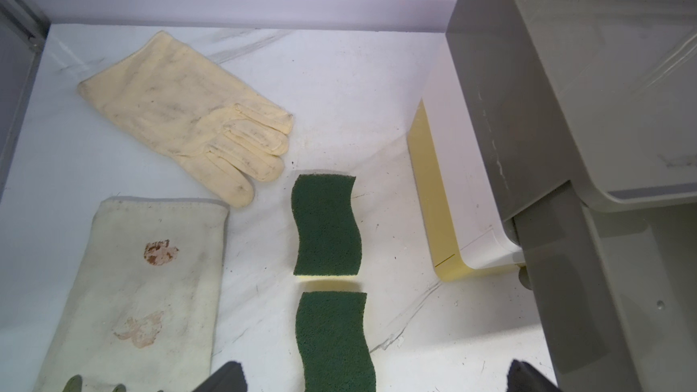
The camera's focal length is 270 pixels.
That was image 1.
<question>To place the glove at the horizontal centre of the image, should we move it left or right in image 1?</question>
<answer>right</answer>
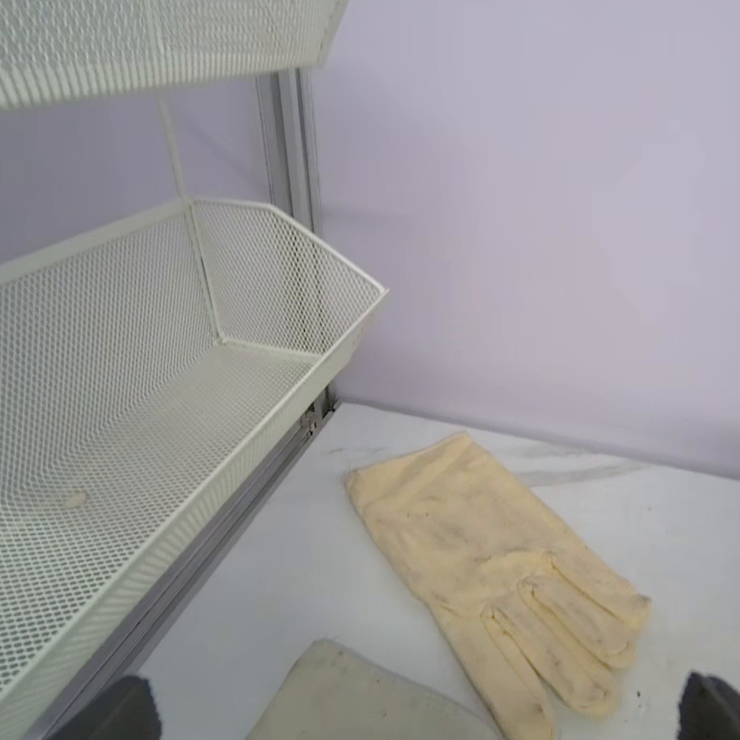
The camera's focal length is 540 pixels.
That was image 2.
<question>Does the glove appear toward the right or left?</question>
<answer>right</answer>
